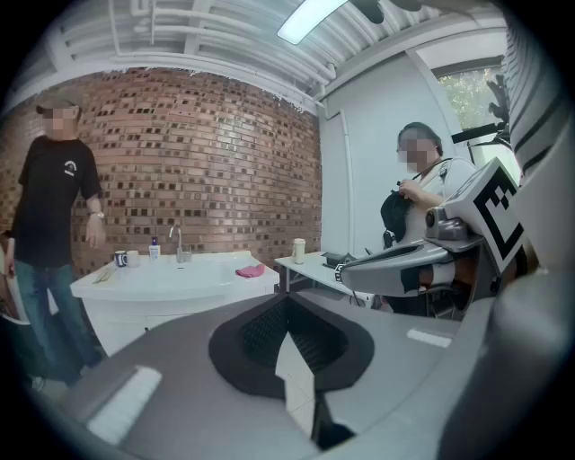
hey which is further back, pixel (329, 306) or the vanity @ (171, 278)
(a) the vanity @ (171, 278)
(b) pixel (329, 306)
a

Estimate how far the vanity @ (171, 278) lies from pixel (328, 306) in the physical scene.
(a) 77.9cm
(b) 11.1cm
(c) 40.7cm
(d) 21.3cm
a

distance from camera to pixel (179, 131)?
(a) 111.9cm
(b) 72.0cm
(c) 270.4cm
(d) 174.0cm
b

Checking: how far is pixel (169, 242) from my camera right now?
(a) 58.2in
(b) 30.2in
b

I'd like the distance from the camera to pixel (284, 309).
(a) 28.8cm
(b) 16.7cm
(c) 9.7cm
c

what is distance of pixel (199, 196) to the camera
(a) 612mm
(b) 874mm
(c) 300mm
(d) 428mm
b

